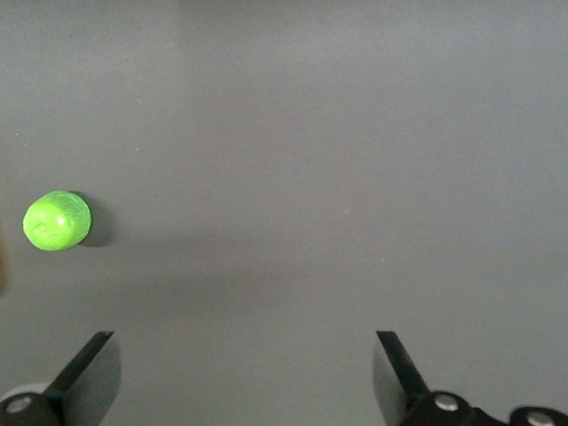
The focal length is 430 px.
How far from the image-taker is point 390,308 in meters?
0.62

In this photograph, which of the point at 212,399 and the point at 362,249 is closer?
the point at 362,249

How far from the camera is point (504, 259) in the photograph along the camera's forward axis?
23.87 inches

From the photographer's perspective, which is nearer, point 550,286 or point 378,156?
point 378,156

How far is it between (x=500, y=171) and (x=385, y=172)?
0.495ft

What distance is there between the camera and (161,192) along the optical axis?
0.58 meters

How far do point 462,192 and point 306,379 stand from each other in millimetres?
350

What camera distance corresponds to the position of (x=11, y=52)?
1.749ft

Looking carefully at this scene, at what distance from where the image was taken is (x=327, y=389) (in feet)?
2.15

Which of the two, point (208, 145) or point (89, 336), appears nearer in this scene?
point (208, 145)

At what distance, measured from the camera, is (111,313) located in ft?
2.05

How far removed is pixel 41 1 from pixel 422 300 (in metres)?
0.64

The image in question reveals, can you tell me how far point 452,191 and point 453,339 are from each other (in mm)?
219

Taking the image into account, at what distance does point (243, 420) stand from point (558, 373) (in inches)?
18.46

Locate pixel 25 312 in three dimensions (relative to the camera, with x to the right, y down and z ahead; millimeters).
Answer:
(-382, 147, 623)

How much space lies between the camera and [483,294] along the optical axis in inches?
24.38

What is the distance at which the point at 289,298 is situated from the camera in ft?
2.03

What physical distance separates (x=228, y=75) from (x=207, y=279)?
0.28 m

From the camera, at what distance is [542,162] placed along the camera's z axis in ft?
1.88

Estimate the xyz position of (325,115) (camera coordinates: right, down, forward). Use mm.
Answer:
(53, -126, 556)

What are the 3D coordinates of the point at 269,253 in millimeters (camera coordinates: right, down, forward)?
(-21, 56, 603)
